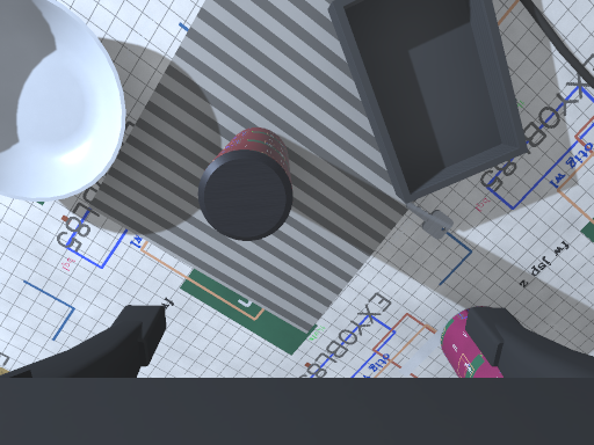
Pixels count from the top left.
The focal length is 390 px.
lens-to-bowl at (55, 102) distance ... 31.7 cm
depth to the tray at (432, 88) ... 32.7 cm
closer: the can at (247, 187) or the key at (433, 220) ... the can
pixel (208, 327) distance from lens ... 39.6 cm
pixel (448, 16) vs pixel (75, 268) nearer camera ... pixel (448, 16)
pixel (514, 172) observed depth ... 35.7 cm
